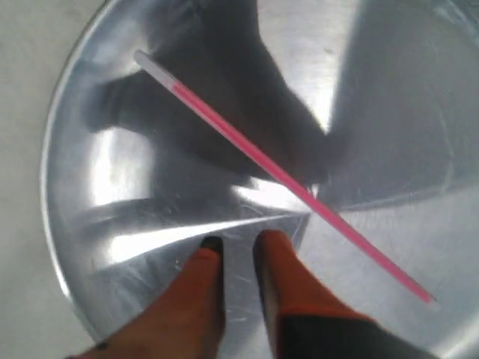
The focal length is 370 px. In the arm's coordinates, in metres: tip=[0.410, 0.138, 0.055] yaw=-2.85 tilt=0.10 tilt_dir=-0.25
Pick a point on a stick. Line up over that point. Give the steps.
Stick: at (277, 169)
Going straight down, the gripper lands at: (251, 191)
Offset right in the image ~ 0.012 m
Offset up in the image ~ 0.012 m
Image right, in the arm's axes = (cos(yaw), sin(yaw)) = (cos(-2.85), sin(-2.85)) = (-0.958, -0.287)
Image up, in the arm's axes = (-sin(yaw), cos(yaw)) = (0.287, -0.958)
Move = offset right * image right + offset up * image up = 0.012 * (-0.958, -0.287) + 0.012 * (0.287, -0.958) = (-0.008, -0.015) m
Goal = tip + move = (0.410, 0.138) + (-0.008, -0.015) = (0.402, 0.123) m
Distance to move = sqrt((-0.008)**2 + (-0.015)**2) = 0.017 m
Already lined up (within 0.02 m)? 0.017 < 0.02, so yes
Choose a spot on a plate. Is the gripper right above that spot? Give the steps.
Plate: at (83, 180)
Going straight down, the gripper lands at: (251, 191)
Offset right in the image ~ -0.084 m
Offset up in the image ~ 0.003 m
Image right, in the arm's axes = (cos(yaw), sin(yaw)) = (cos(-2.85), sin(-2.85)) = (-0.958, -0.287)
Image up, in the arm's axes = (-sin(yaw), cos(yaw)) = (0.287, -0.958)
Move = offset right * image right + offset up * image up = -0.084 * (-0.958, -0.287) + 0.003 * (0.287, -0.958) = (0.081, 0.021) m
Goal = tip + move = (0.410, 0.138) + (0.081, 0.021) = (0.491, 0.159) m
Distance to move = sqrt(0.081**2 + 0.021**2) = 0.084 m
Lined up (within 0.02 m)? 0.084 >= 0.02, so no
